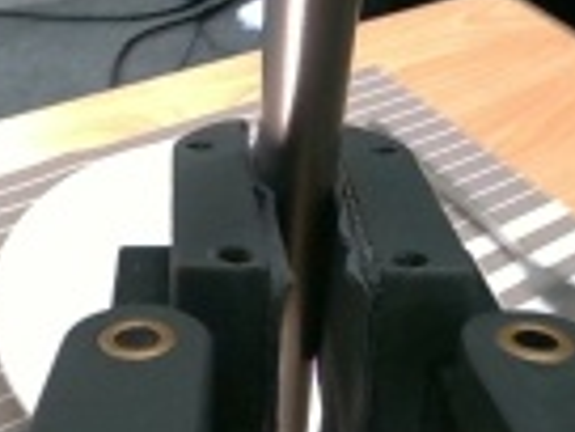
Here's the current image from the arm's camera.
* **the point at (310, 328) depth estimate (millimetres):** 99
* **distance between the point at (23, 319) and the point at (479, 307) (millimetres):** 292
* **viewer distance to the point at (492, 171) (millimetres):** 536
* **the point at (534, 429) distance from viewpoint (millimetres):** 65
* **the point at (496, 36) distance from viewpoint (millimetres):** 664
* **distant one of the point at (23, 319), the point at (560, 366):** point at (23, 319)
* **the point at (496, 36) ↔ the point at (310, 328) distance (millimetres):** 599
